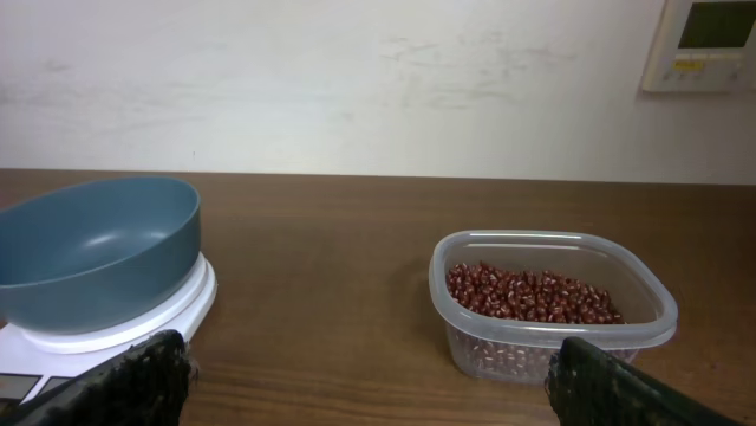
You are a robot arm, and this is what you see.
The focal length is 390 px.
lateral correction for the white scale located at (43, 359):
9.8 inches left
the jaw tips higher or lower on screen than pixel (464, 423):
Higher
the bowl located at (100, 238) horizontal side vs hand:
Left
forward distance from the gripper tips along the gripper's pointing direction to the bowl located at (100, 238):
10.0 inches
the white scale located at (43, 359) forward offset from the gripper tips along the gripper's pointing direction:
5.5 inches
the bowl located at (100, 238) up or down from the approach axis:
Down
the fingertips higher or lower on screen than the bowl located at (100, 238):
Lower
